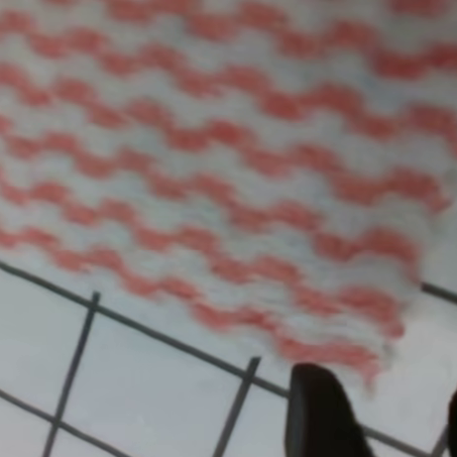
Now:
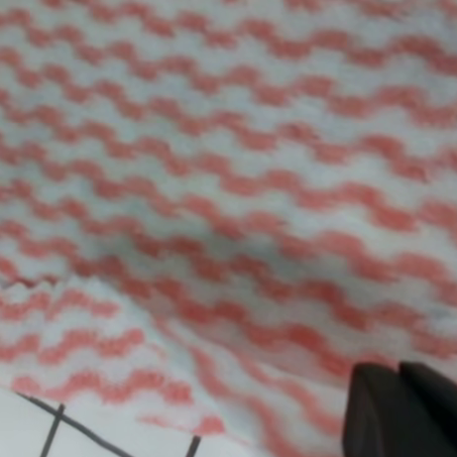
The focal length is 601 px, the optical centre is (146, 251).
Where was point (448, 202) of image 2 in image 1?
out of view
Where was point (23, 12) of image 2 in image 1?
out of view
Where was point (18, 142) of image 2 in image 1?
out of view
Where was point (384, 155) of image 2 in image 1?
out of view
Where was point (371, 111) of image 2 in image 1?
out of view
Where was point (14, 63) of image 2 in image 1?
out of view
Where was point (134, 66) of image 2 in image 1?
out of view
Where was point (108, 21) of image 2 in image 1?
out of view
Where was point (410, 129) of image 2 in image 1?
out of view
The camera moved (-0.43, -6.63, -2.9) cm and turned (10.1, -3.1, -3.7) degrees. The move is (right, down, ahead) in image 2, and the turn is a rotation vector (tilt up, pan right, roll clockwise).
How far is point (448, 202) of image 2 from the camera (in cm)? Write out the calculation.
Match in image 1: out of view, so can't triangulate
Estimated depth ≈ 16.3 cm
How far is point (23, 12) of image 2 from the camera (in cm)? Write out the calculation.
Match in image 1: out of view, so can't triangulate
Estimated depth ≈ 21.9 cm
